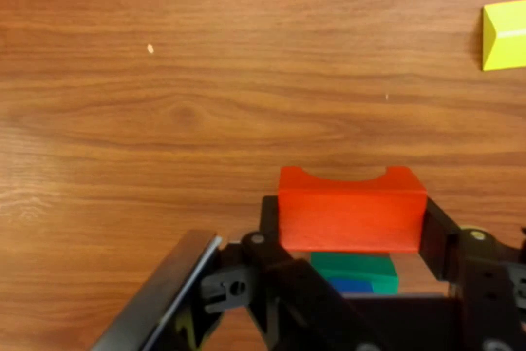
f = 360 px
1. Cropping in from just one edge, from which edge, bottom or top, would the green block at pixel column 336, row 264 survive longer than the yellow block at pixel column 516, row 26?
Top.
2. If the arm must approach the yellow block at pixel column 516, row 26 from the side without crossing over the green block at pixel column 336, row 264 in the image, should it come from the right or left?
Right.
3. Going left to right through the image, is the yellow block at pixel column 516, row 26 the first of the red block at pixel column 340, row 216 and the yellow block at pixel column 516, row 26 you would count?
No.
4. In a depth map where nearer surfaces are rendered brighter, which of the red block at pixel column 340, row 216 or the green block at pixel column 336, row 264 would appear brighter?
The red block.
